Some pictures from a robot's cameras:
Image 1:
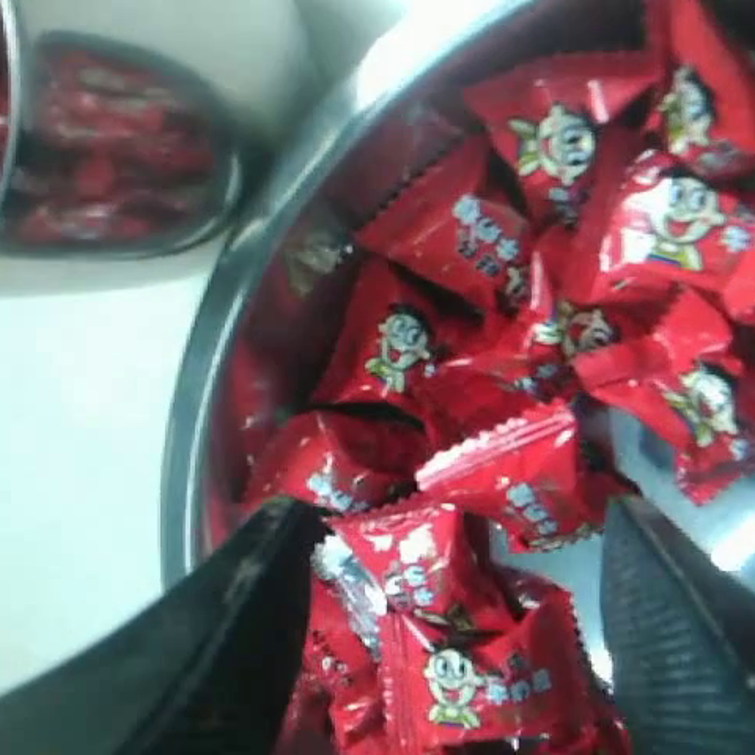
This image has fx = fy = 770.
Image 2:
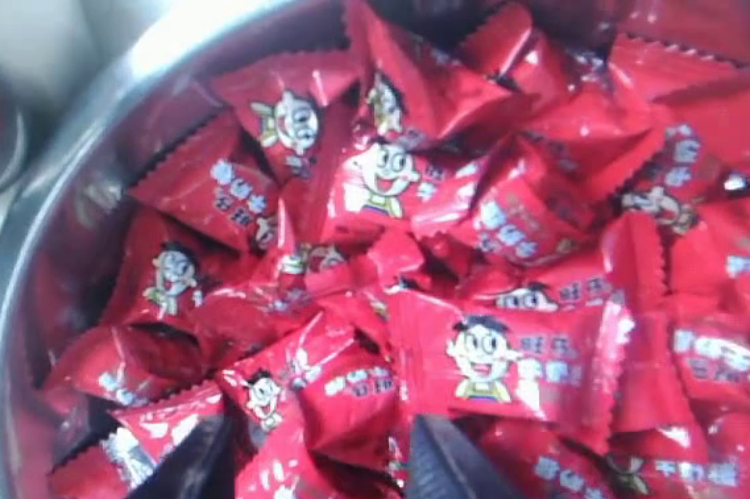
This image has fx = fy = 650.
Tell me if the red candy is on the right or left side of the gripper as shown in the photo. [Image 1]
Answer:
right
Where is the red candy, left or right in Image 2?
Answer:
left
